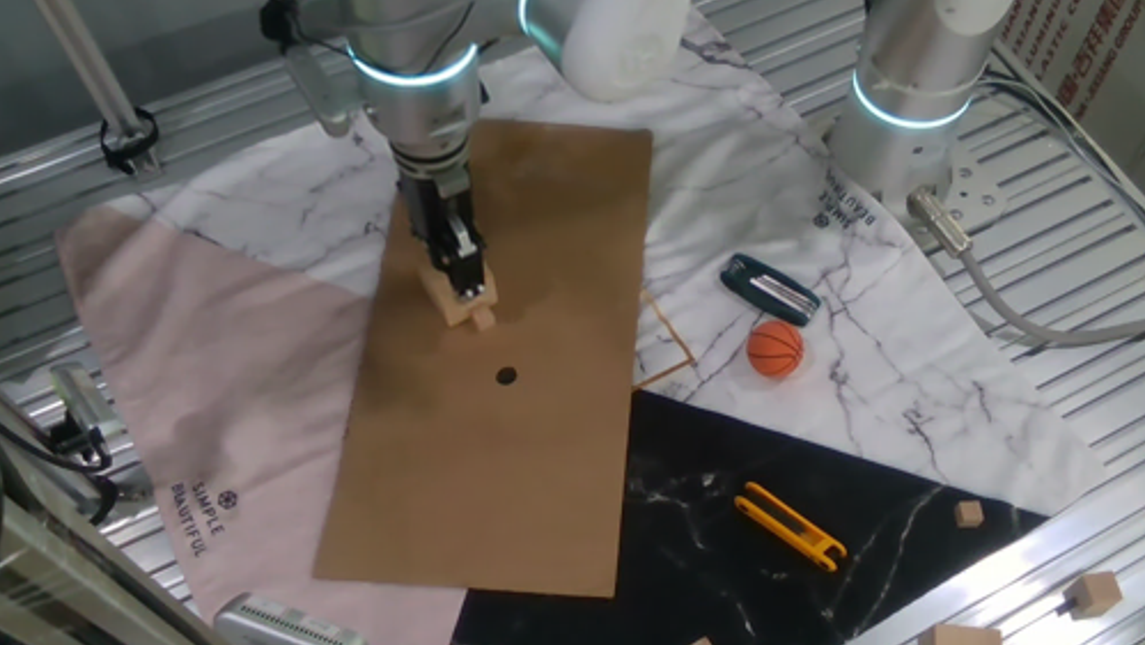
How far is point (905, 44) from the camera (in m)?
1.002
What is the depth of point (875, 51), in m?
1.040
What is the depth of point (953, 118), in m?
1.088
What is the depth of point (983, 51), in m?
1.013
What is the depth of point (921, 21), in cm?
97.2
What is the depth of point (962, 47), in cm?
98.9
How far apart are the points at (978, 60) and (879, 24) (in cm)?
10.2
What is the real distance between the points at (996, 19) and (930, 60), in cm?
6.8
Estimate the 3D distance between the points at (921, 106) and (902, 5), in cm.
11.3
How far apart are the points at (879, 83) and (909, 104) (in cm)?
3.6
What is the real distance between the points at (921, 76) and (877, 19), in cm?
7.0
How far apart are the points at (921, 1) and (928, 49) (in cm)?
5.1
